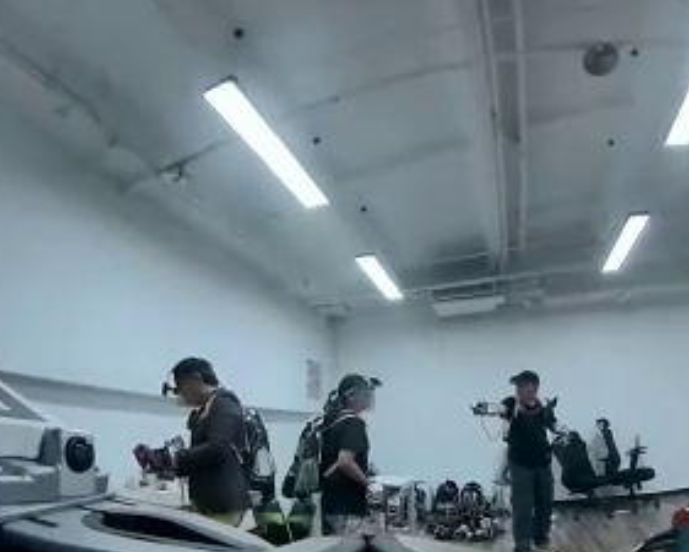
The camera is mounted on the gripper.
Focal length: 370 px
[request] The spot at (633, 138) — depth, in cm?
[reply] around 311.0 centimeters
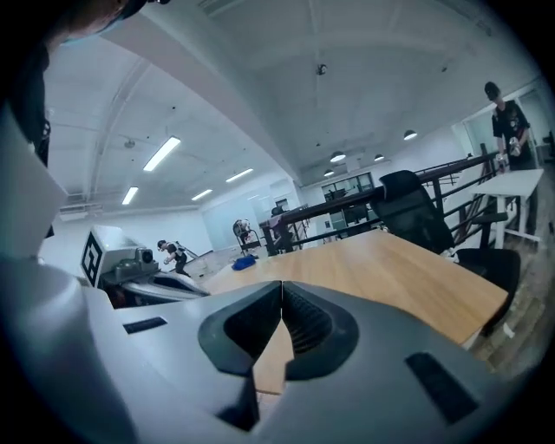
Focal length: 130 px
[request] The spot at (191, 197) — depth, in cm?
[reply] around 601.5 centimeters
